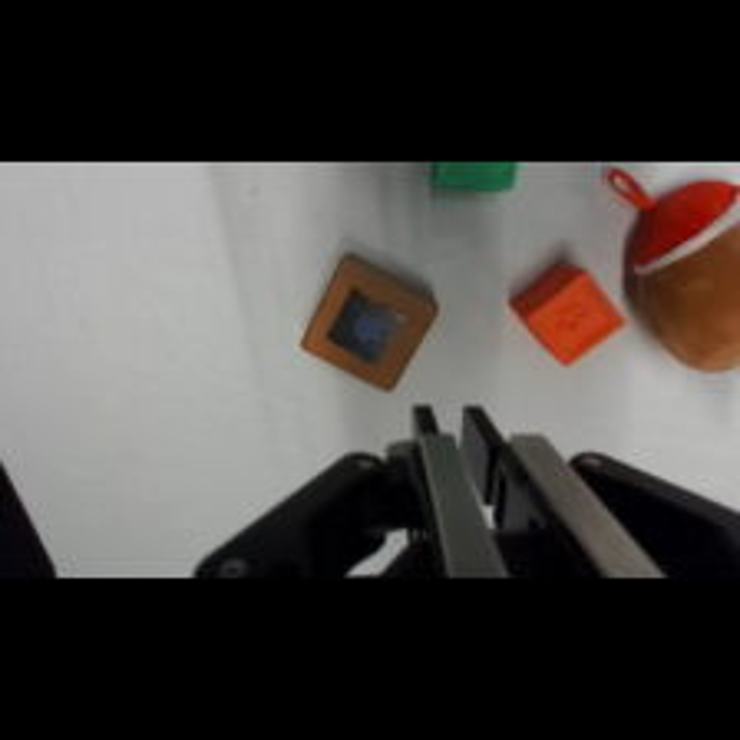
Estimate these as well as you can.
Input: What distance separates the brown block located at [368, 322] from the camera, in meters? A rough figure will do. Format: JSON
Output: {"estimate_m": 0.34}
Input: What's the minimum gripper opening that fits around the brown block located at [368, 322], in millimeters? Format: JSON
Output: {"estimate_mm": 86}
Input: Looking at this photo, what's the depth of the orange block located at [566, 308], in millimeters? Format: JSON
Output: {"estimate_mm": 313}
